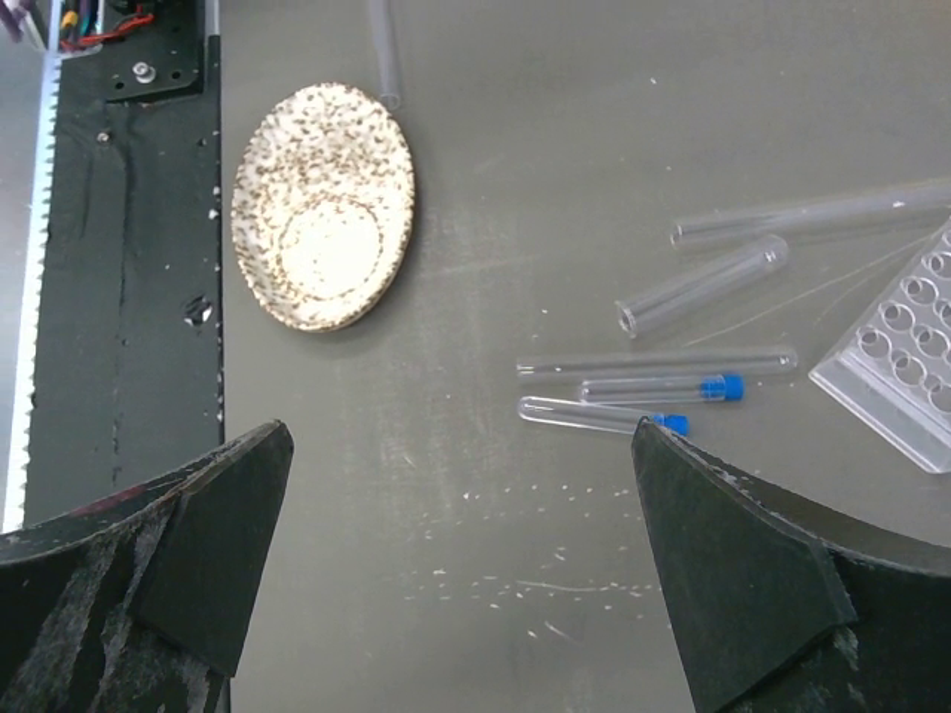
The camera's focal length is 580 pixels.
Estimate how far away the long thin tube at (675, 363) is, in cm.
31.4
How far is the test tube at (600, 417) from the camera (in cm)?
30.3
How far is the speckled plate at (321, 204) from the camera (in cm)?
36.7
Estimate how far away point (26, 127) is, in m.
0.399
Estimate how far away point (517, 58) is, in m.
0.380
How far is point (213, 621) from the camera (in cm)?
10.6
